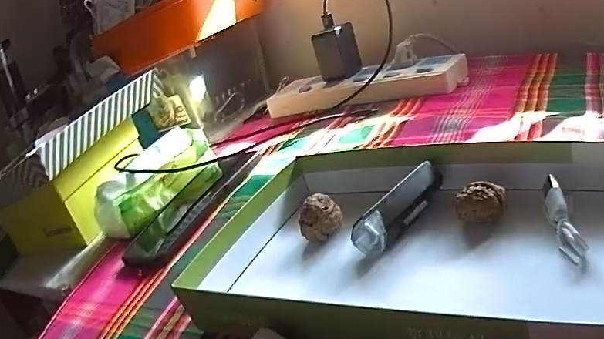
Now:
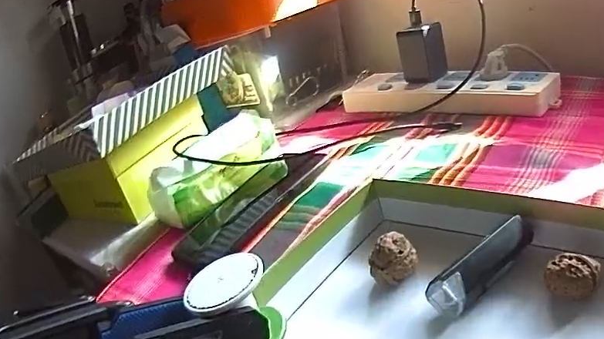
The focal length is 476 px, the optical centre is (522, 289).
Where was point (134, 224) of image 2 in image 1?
[84, 246]
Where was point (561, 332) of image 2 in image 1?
[476, 251]
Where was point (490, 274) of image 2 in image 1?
[407, 212]
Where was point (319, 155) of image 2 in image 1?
[250, 153]
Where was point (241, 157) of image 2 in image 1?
[179, 164]
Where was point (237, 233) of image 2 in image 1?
[180, 233]
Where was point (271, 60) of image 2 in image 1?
[198, 79]
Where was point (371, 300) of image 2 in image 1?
[304, 257]
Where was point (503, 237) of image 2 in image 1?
[415, 180]
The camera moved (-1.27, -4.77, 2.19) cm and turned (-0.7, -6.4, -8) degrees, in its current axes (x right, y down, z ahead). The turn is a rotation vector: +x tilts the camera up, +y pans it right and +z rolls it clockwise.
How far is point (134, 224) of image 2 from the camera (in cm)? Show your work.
In image 1: (84, 246)
Lens distortion: too large to triangulate
Depth by eye ≈ 39.7 cm
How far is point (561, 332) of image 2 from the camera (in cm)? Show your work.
In image 1: (476, 251)
Lens distortion: small
With the camera's turn undone = (476, 251) rotated by (0.7, 6.4, 8) degrees = (535, 243)
Shift in y = 243 - 332 = -89 px
Pixels from centre = 243 - 289 = -46 px
Depth = (focal length × move down - pixels from centre × move ahead) / shift = (476 × (-4.77) - (-46) × 2.19) / (-89) = (-2270.52 - (-100.74)) / (-89) = -2169.78 / (-89) = 24.4 cm
